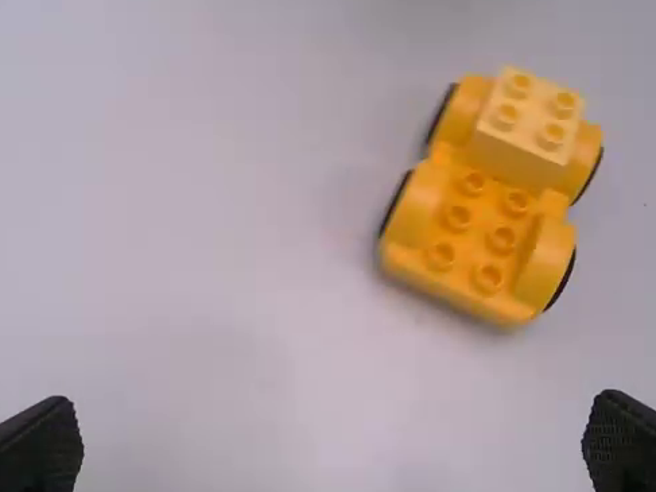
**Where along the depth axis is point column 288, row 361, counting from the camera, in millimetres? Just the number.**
174

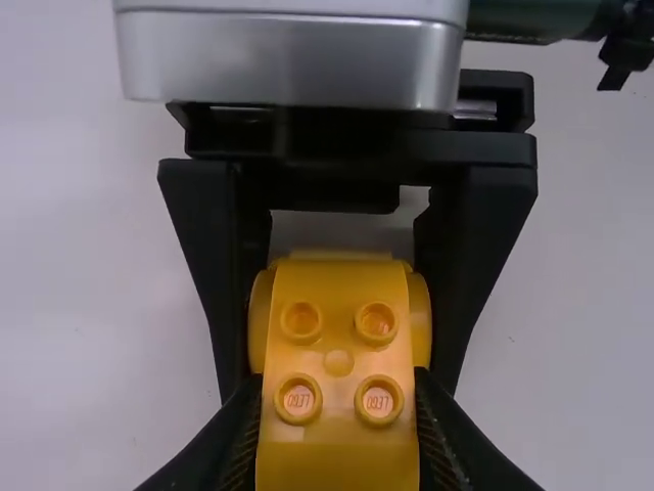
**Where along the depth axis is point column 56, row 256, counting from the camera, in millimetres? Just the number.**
167

